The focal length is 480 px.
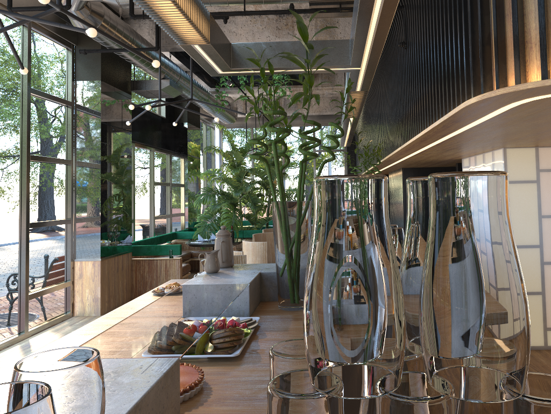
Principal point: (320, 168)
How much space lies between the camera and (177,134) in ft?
35.2

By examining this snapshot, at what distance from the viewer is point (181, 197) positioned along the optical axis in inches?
420

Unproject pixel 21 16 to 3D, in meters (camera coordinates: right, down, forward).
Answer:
(-1.94, -0.98, 3.09)

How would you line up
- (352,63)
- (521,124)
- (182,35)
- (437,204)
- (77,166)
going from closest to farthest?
1. (437,204)
2. (182,35)
3. (352,63)
4. (521,124)
5. (77,166)

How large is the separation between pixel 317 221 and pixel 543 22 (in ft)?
6.35

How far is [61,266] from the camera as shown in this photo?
253 inches

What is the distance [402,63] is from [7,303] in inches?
199

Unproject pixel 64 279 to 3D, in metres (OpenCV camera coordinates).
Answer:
(-3.49, 1.50, 6.50)

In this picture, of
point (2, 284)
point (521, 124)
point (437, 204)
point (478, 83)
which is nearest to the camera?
point (437, 204)

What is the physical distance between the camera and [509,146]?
15.7ft

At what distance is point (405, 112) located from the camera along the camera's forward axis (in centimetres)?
455

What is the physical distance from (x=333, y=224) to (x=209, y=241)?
8.74 meters

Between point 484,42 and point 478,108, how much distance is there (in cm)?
35

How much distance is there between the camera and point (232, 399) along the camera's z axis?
1301 mm

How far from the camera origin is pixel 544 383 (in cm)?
47

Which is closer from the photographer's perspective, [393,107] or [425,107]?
[425,107]

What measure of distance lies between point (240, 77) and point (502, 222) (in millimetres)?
10123

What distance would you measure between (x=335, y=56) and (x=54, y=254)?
5378 mm

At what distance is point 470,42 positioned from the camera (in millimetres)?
2428

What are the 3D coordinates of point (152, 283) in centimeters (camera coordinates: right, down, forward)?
(-268, 182, 759)

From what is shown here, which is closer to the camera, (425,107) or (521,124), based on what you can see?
(521,124)

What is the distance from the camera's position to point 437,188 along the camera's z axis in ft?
1.53
